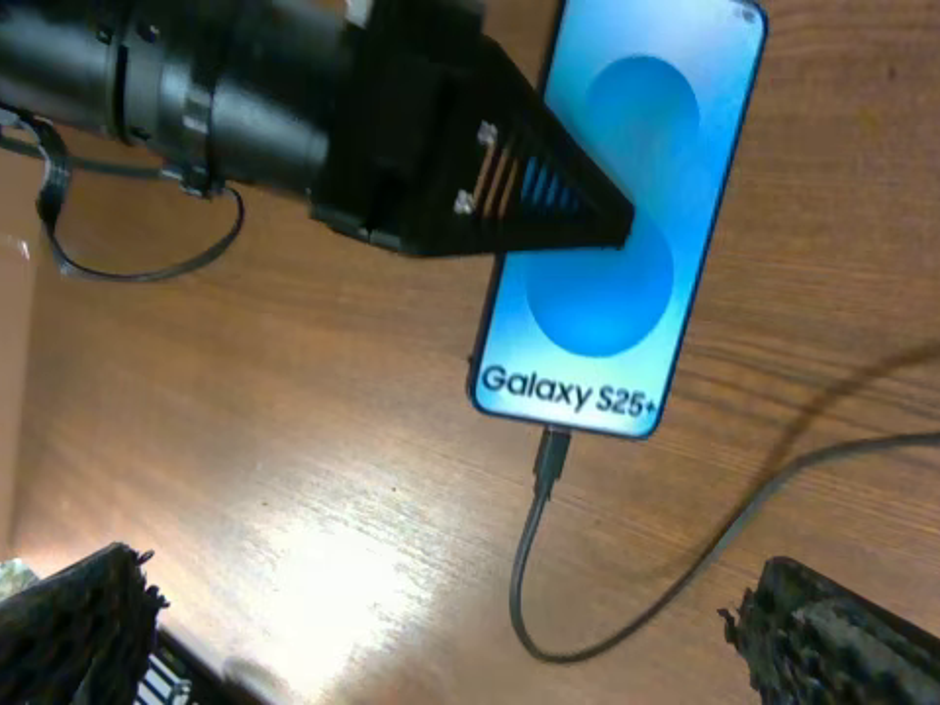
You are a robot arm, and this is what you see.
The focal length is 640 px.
### What is the lateral distance, with direction, from the gripper tips to the phone? Give it in cm. No need to be exact.
I'd say 7 cm right.

### In this picture, how far from the camera is the phone? Give it in cm. No need to be exact.
It's 21 cm away.

### Homework: in the wrist camera image, how far above or below the gripper axis is the phone? Give it in cm. No need to be exact.
Roughly 7 cm up.

